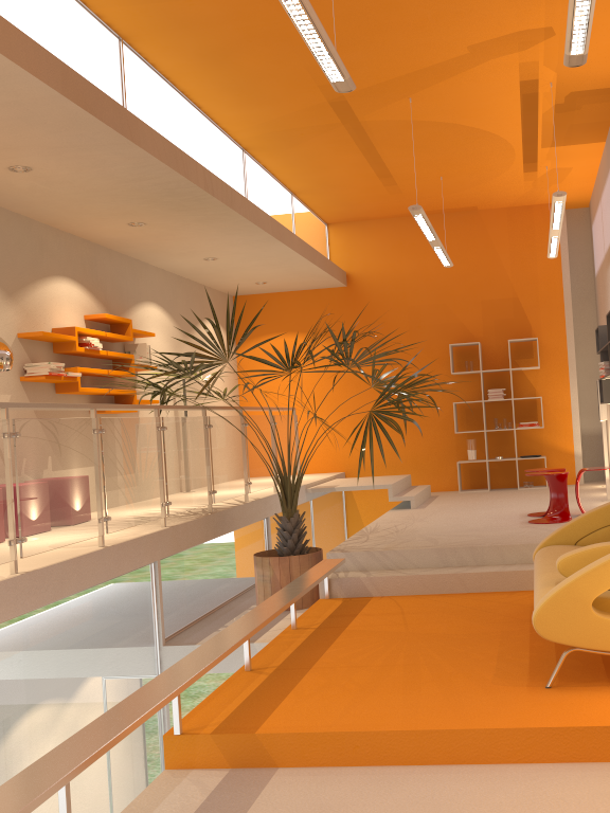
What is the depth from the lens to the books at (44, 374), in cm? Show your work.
Edge pixels: (25, 374), (64, 374)
Actual size parallel to the image plane ≈ 32.9 cm
Size in the image = 64 − 25 = 39 px
Focal length ≈ 940 px
Distance from the camera = focal length × actual size / size in the image = 940 × 32.9 / 39 = 793.0 cm
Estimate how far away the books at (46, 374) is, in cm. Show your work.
Edge pixels: (22, 376), (65, 375)
Actual size parallel to the image plane ≈ 35.2 cm
Size in the image = √((65 − 22)² + (376 − 375)²) = 43 px
Distance from the camera = focal length × actual size / size in the image = 940 × 35.2 / 43 = 769.5 cm
